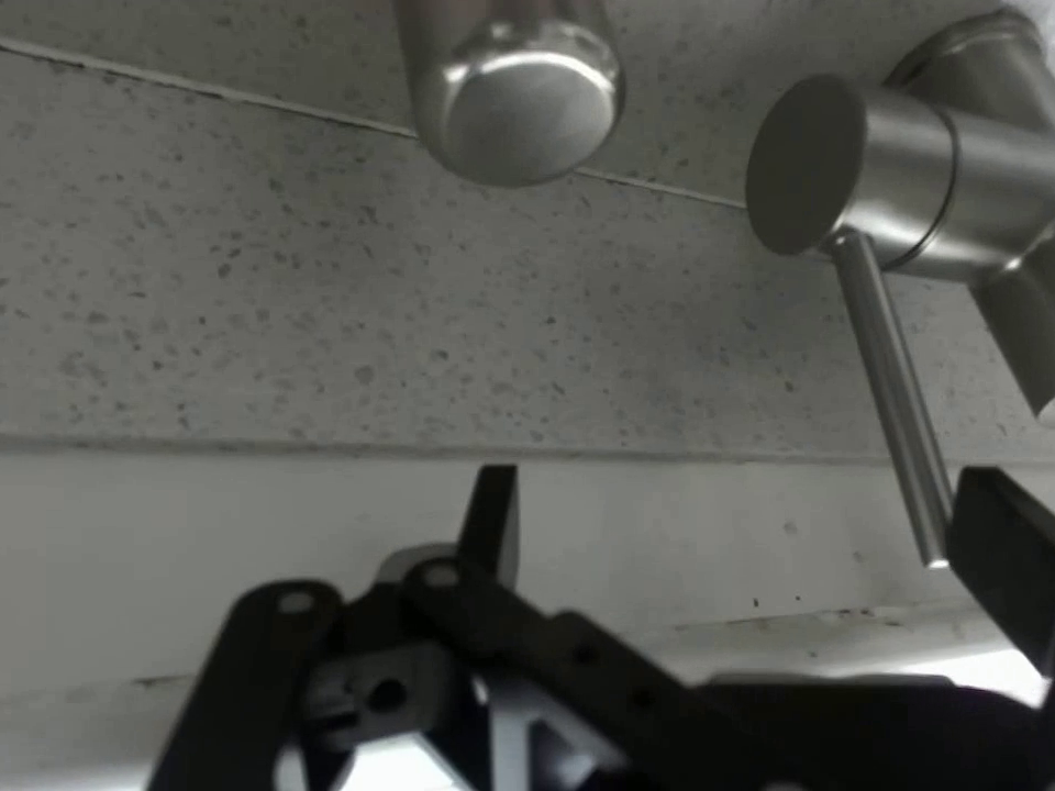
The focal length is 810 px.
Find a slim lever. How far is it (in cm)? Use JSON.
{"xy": [890, 397], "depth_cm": 18.1}
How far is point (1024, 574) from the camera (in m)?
0.133
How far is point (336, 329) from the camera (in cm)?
19.4
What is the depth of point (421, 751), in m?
0.124
